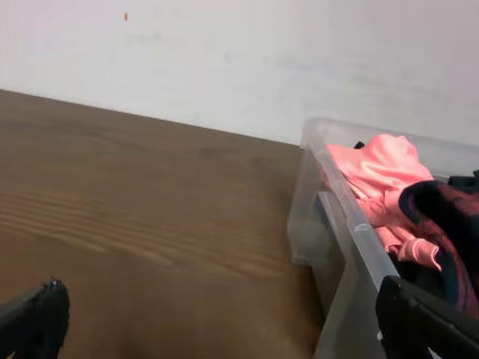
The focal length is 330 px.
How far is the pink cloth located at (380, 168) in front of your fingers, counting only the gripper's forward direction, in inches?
About 7.5 in.

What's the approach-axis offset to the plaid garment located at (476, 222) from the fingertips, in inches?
About 3.5 in.

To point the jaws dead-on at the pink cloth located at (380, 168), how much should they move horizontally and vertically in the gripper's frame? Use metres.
Right by 0.147 m, down by 0.044 m.

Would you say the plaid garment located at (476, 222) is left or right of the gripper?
Right.

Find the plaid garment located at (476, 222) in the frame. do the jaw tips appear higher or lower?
Lower.

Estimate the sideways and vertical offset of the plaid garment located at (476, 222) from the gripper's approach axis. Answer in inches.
Right by 6.1 in, down by 1.4 in.

